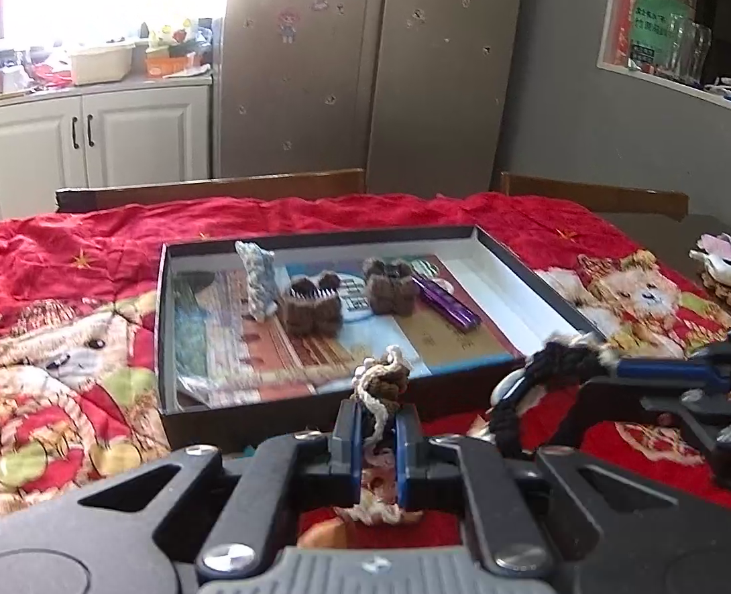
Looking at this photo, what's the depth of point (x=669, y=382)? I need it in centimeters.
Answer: 16.4 cm
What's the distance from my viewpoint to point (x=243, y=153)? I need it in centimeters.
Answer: 135.1 cm
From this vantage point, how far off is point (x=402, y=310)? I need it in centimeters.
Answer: 41.7 cm
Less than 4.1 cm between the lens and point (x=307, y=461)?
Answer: nope
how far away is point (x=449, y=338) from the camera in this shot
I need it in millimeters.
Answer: 398 mm
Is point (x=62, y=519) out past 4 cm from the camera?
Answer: yep
